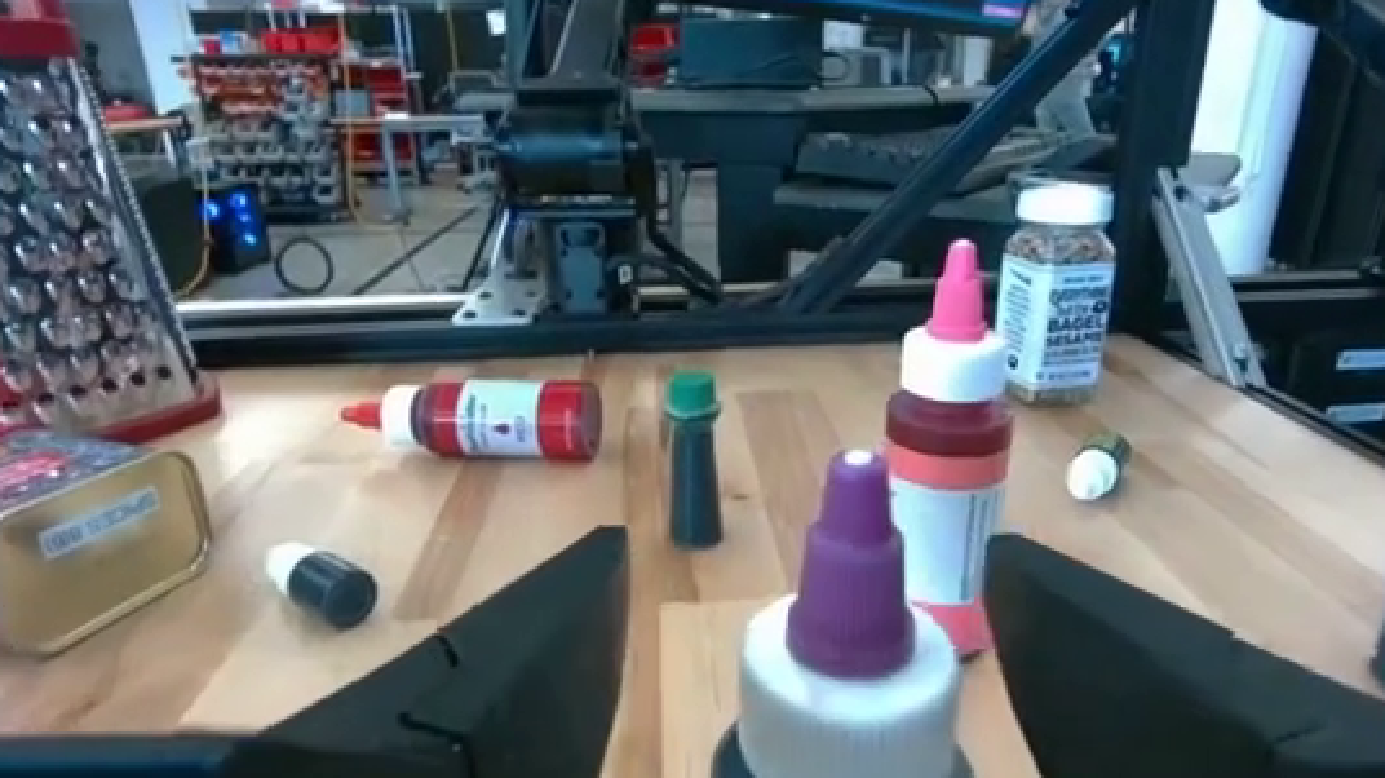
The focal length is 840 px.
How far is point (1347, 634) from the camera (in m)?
0.256
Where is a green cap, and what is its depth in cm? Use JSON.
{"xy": [693, 401], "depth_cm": 29.2}
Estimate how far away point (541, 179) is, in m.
0.490
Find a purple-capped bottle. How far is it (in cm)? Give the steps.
Pixel: (838, 776)
Opposite edges: (742, 662), (957, 662)
Size in the image = 957 - 742 = 215 px
True size ≈ 2.6 cm
Depth = focal length × true size / size in the image = 840 × 2.6 / 215 = 10.2 cm
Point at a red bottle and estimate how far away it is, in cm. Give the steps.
Pixel: (947, 409)
Opposite edges: (887, 448), (1009, 448)
Size in the image = 1009 - 887 = 122 px
True size ≈ 3.3 cm
Depth = focal length × true size / size in the image = 840 × 3.3 / 122 = 22.7 cm
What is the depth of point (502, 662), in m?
0.070
